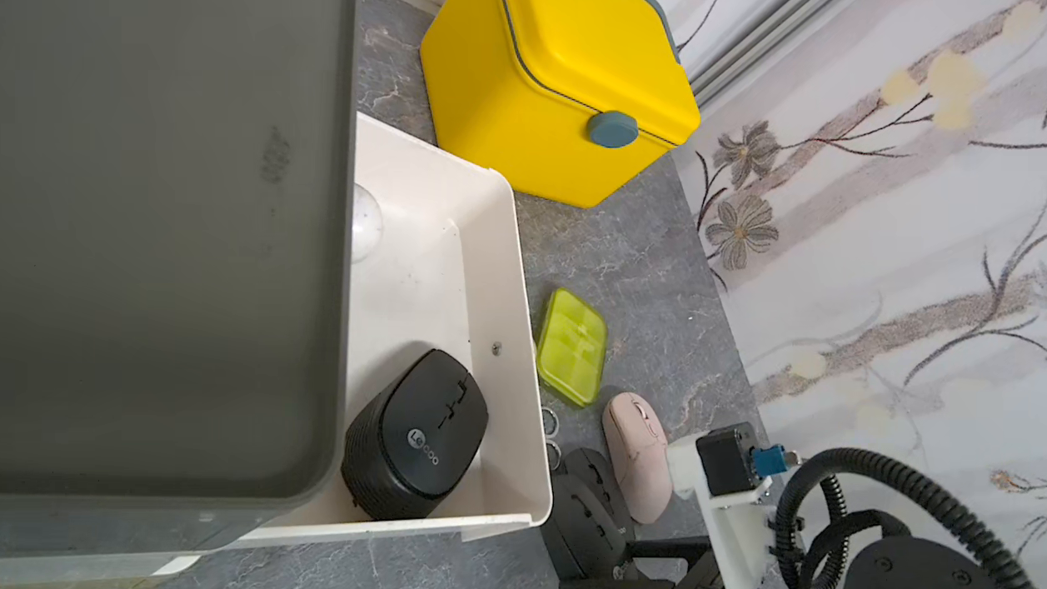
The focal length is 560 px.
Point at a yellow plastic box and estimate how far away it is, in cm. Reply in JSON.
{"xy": [557, 82], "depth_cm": 42.5}
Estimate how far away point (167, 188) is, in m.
0.14
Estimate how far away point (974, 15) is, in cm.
64.5
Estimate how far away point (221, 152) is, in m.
0.15
